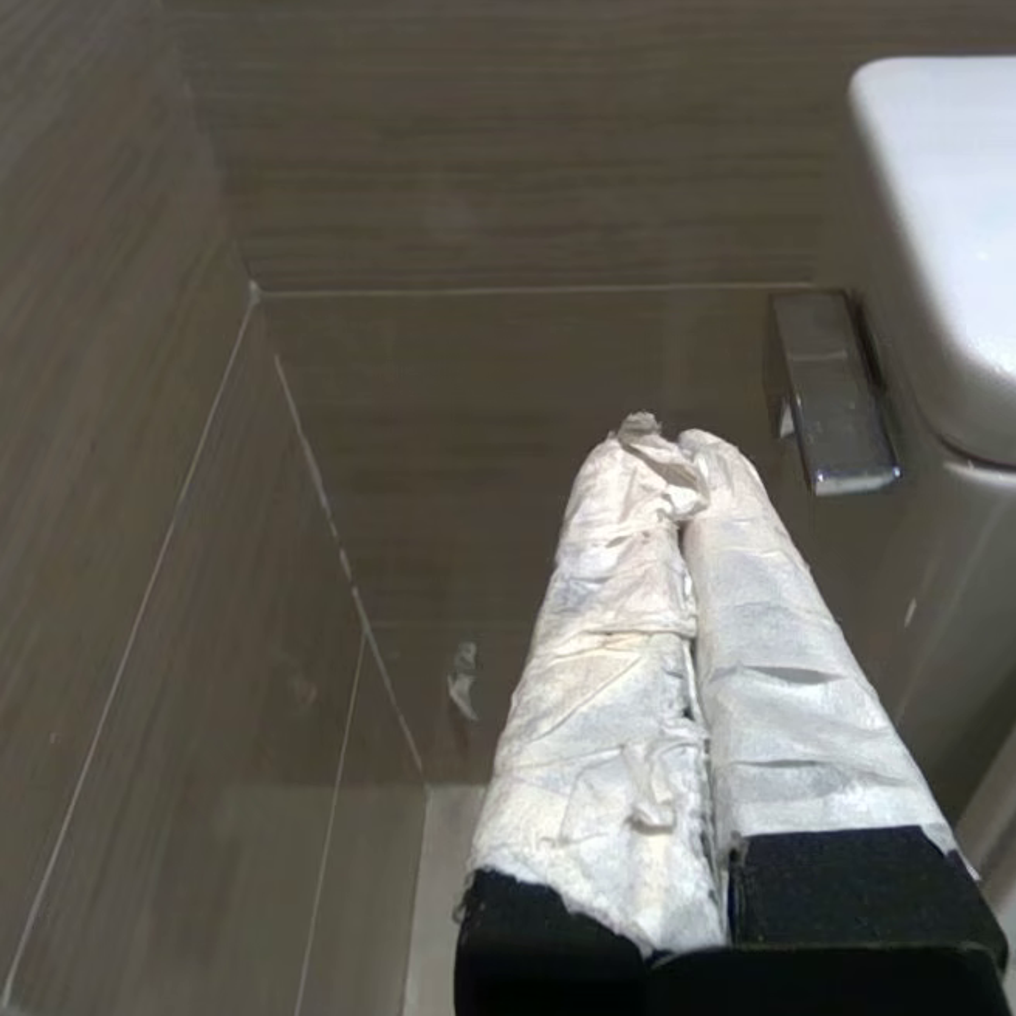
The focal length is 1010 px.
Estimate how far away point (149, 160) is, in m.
0.428
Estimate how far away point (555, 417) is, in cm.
63.8
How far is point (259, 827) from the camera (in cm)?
56.7
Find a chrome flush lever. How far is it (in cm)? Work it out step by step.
Location: (832, 394)
Opposite edges: (783, 403), (873, 382)
Size in pixels = √((873 − 783)² + (403 − 382)²) = 92 px
Physical size ≈ 2.9 cm
Depth = focal length × physical size ÷ size in pixels = 1010 × 2.9 ÷ 92 = 31.8 cm
